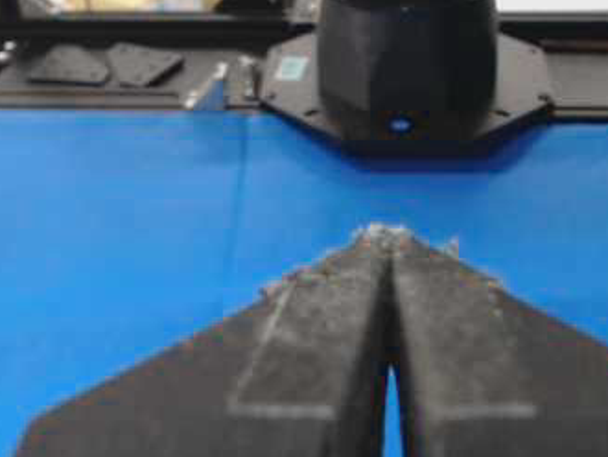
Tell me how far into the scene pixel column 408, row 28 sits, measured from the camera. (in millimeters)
763
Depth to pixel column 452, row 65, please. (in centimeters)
78.0
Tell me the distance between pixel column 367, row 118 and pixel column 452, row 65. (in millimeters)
66
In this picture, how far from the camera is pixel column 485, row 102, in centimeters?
80.2
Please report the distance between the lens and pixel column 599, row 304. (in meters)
0.638
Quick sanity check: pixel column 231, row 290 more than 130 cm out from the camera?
No
